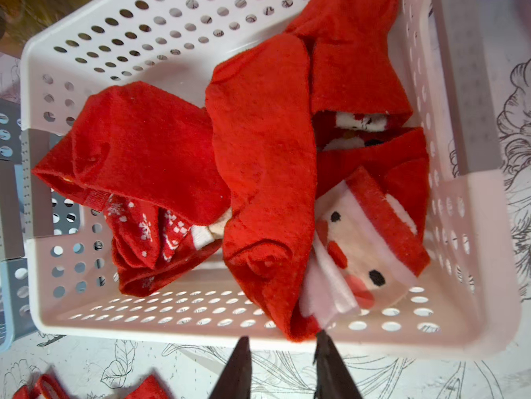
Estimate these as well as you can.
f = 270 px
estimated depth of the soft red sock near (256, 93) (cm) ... 16.9
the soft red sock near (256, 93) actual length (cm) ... 15.9
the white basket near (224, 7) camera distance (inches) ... 7.6
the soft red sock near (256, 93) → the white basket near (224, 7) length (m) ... 0.074
